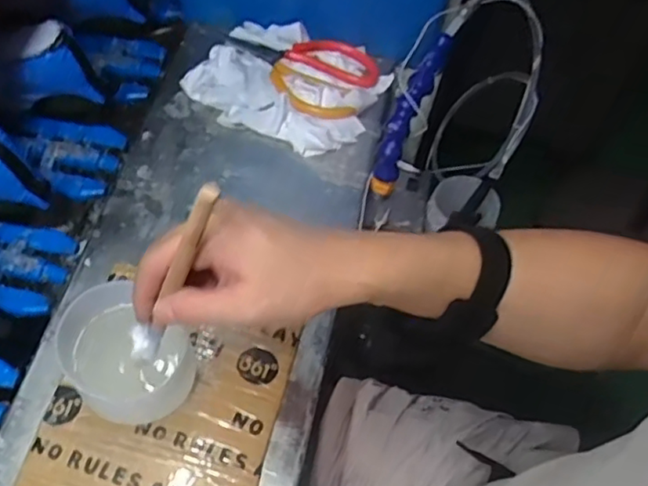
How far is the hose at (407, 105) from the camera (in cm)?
56.8
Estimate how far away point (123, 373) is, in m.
0.44
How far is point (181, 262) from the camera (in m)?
0.37
